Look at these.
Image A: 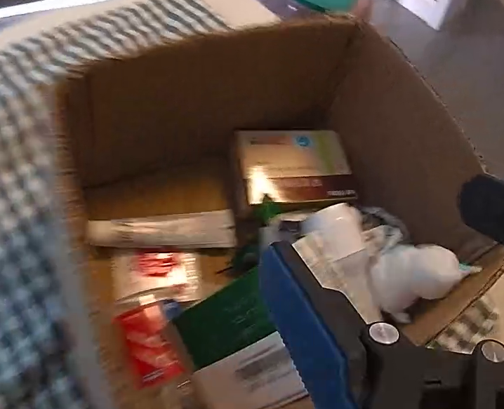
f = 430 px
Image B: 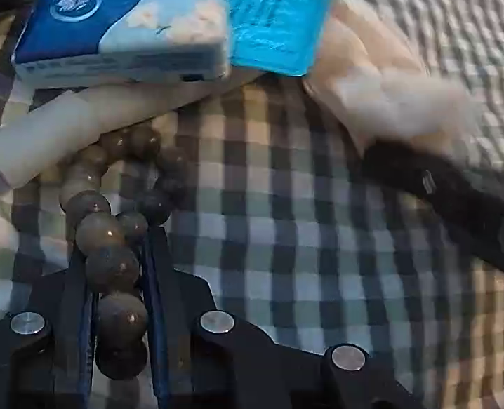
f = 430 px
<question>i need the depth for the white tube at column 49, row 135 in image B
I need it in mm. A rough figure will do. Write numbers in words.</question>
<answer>One hundred twenty-four millimetres</answer>
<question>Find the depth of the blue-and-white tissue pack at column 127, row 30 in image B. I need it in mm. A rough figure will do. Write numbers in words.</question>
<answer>One hundred twenty-seven millimetres</answer>
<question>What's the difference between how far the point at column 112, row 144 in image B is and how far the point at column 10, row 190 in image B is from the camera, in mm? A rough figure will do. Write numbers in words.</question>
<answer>Twenty-one millimetres</answer>
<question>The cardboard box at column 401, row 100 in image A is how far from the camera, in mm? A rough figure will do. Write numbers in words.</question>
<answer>Three hundred thirty-five millimetres</answer>
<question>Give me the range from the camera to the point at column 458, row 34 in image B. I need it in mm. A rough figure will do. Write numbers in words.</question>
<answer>Two hundred sixty-five millimetres</answer>
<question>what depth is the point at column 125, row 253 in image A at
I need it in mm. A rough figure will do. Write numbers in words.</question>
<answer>Three hundred thirty-four millimetres</answer>
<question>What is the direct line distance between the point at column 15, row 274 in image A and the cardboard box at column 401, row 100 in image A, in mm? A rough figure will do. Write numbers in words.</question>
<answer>Three hundred forty-one millimetres</answer>
